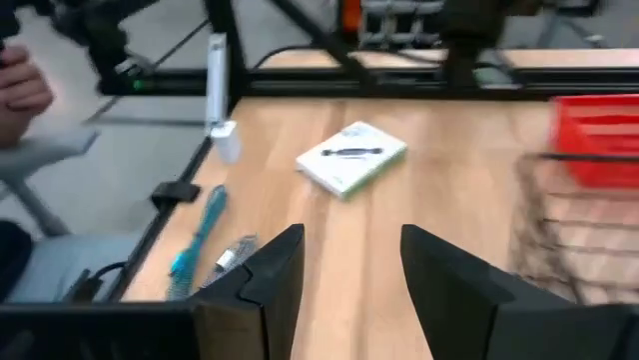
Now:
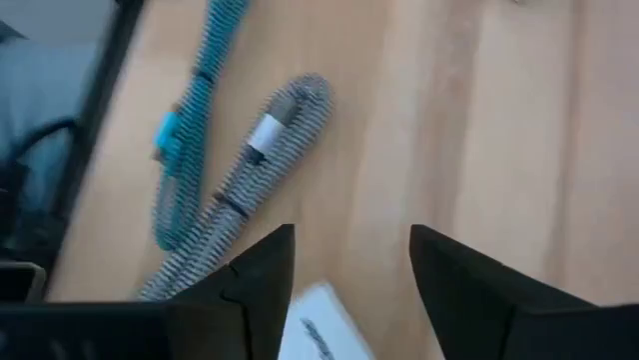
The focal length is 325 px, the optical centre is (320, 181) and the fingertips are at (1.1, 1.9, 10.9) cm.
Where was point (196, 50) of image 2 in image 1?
[196, 226]
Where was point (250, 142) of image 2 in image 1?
[217, 262]
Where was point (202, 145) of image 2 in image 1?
[194, 267]
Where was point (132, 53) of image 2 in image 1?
[163, 229]
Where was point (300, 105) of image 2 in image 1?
[244, 246]
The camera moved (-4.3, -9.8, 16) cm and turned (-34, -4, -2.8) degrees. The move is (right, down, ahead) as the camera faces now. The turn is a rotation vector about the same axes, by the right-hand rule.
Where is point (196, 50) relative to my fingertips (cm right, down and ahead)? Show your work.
Match in image 1: (196, 226)
Lens distortion: small
With the camera's turn undone = (196, 226) rotated by (34, 4, 2.8) degrees = (213, 17)
Shift in y = 17 - 50 = -33 px
Pixels from centre = 17 - 181 = -164 px
Depth = (focal length * move down - pixels from centre * move ahead) / shift = (325 * (-9.8) - (-164) * 16) / (-33) = (-3185 - (-2624)) / (-33) = -561 / (-33) = 17.0 cm
Right of the camera: about -6.6 cm
Down from the camera: about -7.0 cm
Offset = (right, down, depth) - fingertips = (-6.6, -7.0, 17.0) - (1.1, 1.9, 10.9) = (-7.7, -8.9, 6.1) cm
If I closed now, would that point be between the fingertips? no
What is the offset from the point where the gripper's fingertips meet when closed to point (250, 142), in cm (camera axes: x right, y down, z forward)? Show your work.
Match in image 1: (217, 262)
Lens distortion: small
With the camera's turn undone = (217, 262) rotated by (34, 4, 2.8) degrees = (240, 58)
Shift in y = 58 - 142 = -84 px
Pixels from centre = 58 - 181 = -123 px
Depth = (focal length * move down - pixels from centre * move ahead) / shift = (325 * (-9.8) - (-123) * 16) / (-84) = (-3185 - (-1968)) / (-84) = -1217 / (-84) = 14.5 cm
Right of the camera = (x - centre x) * depth / focal length = (250 - 320) * 14.5 / 325 = -3.1 cm
Down from the camera = (y - centre y) * depth / focal length = (142 - 181) * 14.5 / 325 = -1.7 cm
Offset = (right, down, depth) - fingertips = (-3.1, -1.7, 14.5) - (1.1, 1.9, 10.9) = (-4.2, -3.6, 3.6) cm
If I closed now, would that point be between the fingertips? no
